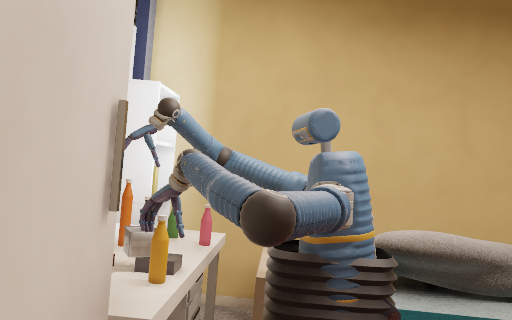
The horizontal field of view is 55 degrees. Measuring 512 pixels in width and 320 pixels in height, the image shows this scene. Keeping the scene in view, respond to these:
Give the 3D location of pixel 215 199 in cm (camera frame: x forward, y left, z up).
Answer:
(106.9, 8.9, -8.7)

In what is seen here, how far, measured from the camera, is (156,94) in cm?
310.3

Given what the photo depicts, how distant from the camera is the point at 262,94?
3997mm

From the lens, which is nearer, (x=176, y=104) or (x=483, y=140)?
(x=176, y=104)

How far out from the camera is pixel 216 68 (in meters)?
4.022

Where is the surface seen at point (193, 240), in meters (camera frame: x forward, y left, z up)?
(2.478, 0.318, -0.410)

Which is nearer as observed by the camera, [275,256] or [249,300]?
[275,256]

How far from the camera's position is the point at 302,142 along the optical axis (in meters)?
1.755

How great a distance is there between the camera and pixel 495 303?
2.689 m

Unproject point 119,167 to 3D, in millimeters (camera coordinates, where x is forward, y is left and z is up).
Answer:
(994, 279, -15)

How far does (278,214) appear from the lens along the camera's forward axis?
94.0 centimetres

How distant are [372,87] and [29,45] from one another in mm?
3544

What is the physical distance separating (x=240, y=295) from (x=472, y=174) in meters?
2.108

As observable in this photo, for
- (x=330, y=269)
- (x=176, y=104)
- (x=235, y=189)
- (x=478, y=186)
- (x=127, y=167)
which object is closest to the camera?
(x=235, y=189)

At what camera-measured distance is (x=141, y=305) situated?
4.372ft

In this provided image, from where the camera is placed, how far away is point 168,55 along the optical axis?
4047mm

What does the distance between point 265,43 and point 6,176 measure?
139.11 inches

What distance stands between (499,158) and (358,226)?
2826 millimetres

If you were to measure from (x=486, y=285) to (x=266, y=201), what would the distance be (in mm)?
2238

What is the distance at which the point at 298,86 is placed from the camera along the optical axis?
3981 mm

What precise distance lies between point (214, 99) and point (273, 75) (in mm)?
524

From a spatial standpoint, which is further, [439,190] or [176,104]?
[439,190]

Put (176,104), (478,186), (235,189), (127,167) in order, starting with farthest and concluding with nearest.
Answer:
(478,186), (127,167), (176,104), (235,189)
